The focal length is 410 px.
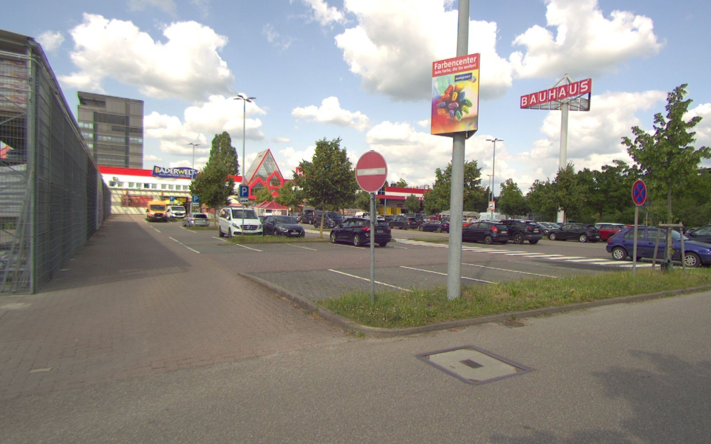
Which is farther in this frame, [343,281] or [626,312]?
[343,281]

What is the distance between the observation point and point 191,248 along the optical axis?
1632 centimetres

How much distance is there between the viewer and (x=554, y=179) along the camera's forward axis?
3733 cm

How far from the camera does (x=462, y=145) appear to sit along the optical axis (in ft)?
21.9

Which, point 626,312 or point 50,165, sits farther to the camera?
point 50,165

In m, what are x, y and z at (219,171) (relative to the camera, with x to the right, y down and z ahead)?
(-12.59, -4.50, 38.02)

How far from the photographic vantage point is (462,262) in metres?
13.4

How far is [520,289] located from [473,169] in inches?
920

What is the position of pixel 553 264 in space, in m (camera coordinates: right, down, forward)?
(6.50, 1.35, 13.40)

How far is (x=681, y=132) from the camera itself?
10.5 metres

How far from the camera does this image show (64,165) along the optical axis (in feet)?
39.8

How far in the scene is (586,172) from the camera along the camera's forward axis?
39682 mm

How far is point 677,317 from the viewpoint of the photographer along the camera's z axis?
21.0 feet

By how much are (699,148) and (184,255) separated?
15552mm

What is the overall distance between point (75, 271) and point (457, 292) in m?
8.94

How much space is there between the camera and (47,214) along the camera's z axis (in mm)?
9303

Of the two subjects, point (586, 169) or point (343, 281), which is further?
point (586, 169)

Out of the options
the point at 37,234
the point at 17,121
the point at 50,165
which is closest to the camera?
the point at 37,234

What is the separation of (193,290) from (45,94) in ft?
17.5

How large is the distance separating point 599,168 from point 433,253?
106 ft

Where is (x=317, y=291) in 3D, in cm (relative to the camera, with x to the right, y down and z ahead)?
(-75, 129, 792)

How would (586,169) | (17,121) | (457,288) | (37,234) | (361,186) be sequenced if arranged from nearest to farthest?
1. (361,186)
2. (457,288)
3. (37,234)
4. (17,121)
5. (586,169)

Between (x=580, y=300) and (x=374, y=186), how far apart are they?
4.28 metres
